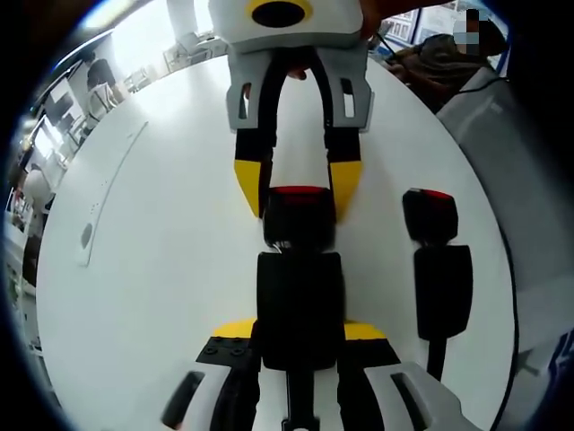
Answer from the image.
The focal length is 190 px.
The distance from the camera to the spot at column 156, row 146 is 0.210 m.
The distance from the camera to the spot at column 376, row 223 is 0.155 m.
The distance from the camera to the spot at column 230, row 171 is 0.180 m.
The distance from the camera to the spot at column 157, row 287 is 0.134 m.
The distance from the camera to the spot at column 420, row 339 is 0.113 m.
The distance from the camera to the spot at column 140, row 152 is 0.211 m.
